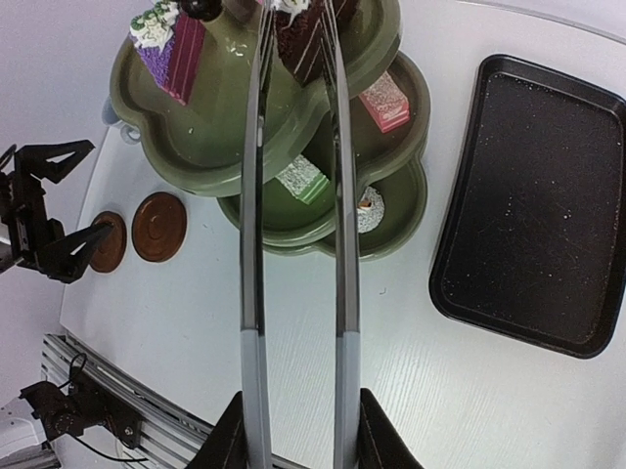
Camera-to-dark chocolate cake slice at <303, 39> range?
Options: 4.0cm | 7.5cm | 13.9cm | 25.9cm
13.9cm
Work out which of the black rectangular tray at <533, 205> and the purple-pink slice at <168, 49> is closer to the camera.
Options: the purple-pink slice | the black rectangular tray
the purple-pink slice
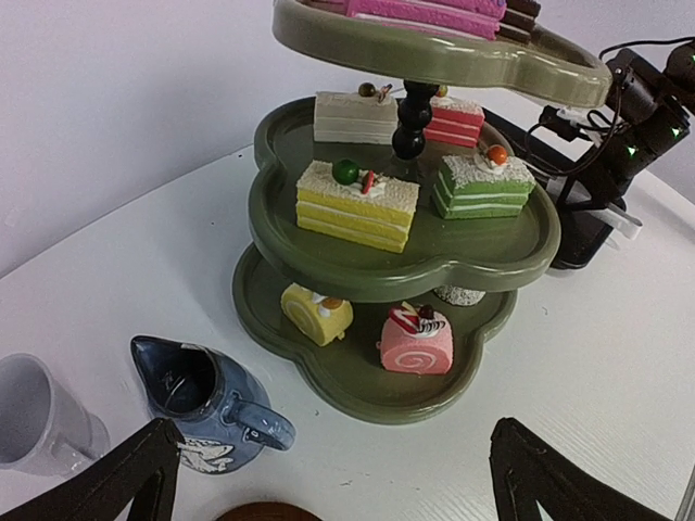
Camera-to-spot at pixel <529, 281> range?
Options: 13.1cm | 20.2cm
20.2cm
Work out which of the yellow roll at <317, 313> and the yellow slice at <357, 203> is closer to the camera.
Options: the yellow slice | the yellow roll
the yellow slice
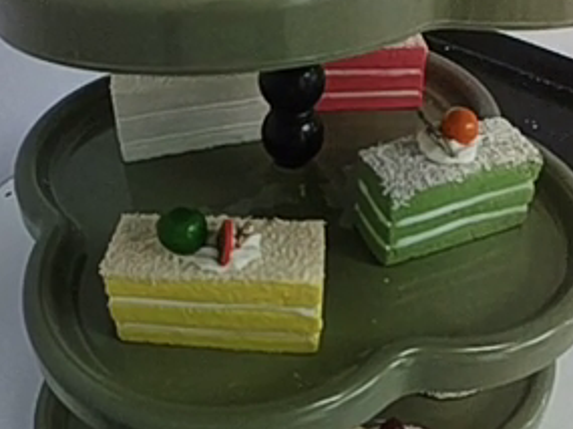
Camera-to-spot at pixel <443, 301> range?
Options: 32.6cm | 22.5cm
22.5cm
Work out which of the three-tier stand at <318, 3> and the spot at pixel <491, 405> is closer to the camera.
Options: the spot at pixel <491, 405> | the three-tier stand at <318, 3>
the three-tier stand at <318, 3>
